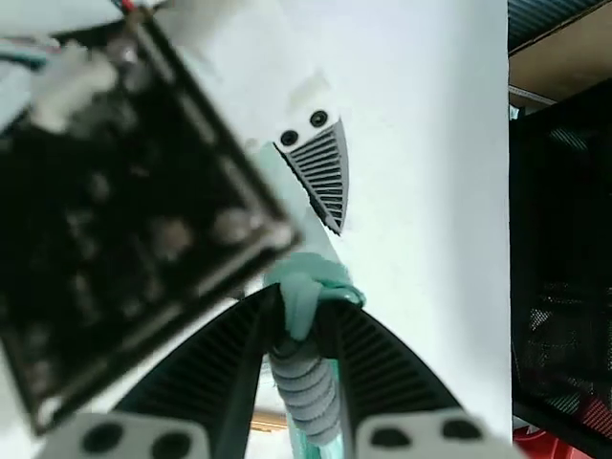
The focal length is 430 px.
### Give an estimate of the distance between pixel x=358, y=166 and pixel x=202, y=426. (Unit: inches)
It comes to 13.6 in.

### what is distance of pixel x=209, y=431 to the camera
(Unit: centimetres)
I'd say 7.6 cm.

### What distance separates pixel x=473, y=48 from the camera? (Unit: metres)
I'd say 0.496 m.

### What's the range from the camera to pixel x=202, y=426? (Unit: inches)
Around 3.0 in.

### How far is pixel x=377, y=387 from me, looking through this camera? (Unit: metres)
0.090 m or so.

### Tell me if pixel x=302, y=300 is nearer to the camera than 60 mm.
Nope

